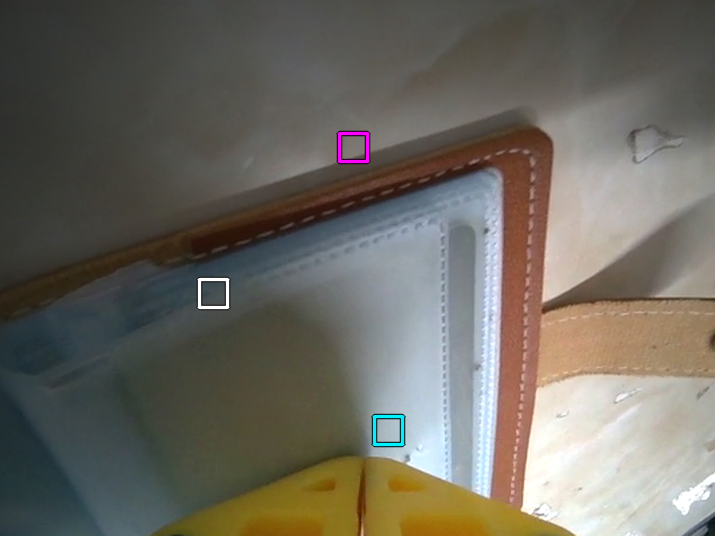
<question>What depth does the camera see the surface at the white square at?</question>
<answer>about 6.8 centimeters</answer>
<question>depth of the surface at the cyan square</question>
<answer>about 9.5 centimeters</answer>
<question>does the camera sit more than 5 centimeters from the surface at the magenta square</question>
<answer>yes</answer>
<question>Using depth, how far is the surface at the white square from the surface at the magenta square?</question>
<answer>about 2.7 centimeters</answer>
